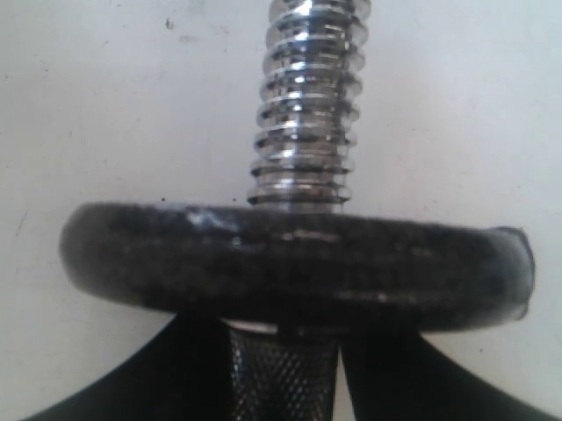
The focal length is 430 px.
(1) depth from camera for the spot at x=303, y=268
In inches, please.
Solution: ~2.6 in
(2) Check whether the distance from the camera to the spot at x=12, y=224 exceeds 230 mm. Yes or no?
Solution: No
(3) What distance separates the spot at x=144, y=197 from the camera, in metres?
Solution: ~0.139 m
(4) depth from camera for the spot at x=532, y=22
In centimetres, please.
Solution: ~14.5 cm
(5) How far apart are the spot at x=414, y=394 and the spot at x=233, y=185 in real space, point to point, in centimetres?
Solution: ~8.9 cm
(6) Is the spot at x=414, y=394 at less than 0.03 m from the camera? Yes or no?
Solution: No
